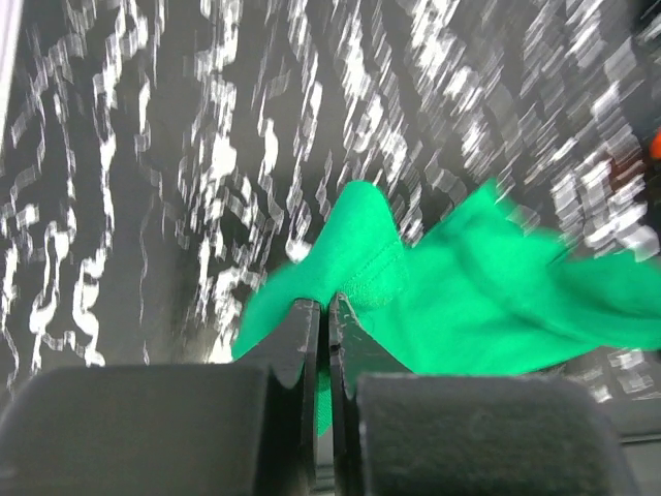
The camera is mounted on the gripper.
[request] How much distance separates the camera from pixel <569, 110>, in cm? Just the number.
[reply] 53.6
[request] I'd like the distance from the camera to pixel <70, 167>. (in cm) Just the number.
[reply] 44.2
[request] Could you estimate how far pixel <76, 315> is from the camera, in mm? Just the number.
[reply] 400
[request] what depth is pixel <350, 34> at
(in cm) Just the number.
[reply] 53.4
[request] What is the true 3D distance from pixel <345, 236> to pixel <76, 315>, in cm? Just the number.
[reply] 36.2
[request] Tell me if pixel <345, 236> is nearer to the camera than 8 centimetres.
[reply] no
